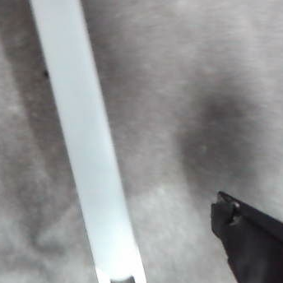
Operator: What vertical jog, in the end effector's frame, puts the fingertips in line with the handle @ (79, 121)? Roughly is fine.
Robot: 2 centimeters up
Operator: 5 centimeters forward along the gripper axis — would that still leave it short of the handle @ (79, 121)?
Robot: No
